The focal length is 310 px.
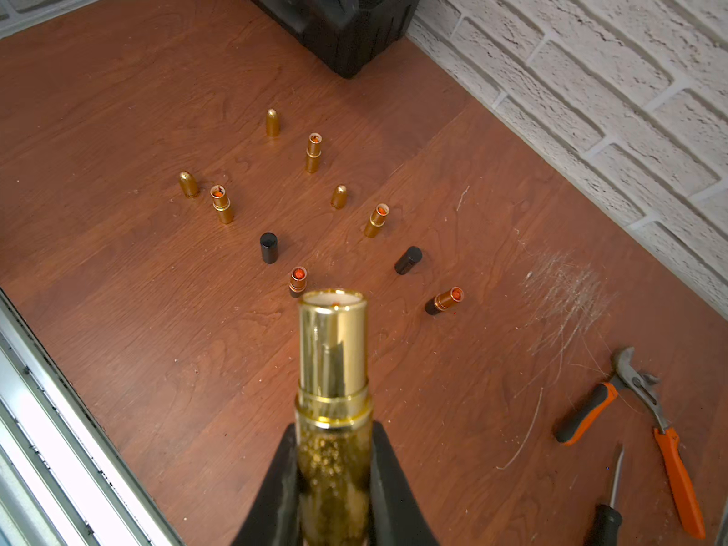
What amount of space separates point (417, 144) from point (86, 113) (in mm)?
476

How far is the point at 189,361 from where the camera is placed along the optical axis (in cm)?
32.6

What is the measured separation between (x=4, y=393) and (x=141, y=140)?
1.004 feet

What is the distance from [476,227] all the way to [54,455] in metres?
0.557

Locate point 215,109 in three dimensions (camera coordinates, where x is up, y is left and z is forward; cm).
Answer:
(22.5, 21.9, 43.3)

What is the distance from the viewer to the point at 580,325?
1.528 feet

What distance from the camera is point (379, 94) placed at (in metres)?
0.517

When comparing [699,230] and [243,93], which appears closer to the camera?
[243,93]

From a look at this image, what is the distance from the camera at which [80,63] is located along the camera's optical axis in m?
0.404

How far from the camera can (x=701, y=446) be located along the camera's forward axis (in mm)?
452

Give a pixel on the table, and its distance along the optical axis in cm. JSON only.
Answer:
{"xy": [107, 118], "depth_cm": 38.8}

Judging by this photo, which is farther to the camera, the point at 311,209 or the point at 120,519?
the point at 311,209

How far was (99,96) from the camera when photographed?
0.395 meters

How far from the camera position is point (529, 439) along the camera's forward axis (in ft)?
1.304

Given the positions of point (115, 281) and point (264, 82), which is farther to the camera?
point (264, 82)

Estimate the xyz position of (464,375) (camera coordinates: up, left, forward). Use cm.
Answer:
(-12.1, -12.6, 40.2)

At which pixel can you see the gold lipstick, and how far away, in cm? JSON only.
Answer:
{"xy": [331, 350], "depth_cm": 6.8}

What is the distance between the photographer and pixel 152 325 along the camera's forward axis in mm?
328

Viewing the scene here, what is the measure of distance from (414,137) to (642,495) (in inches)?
21.21
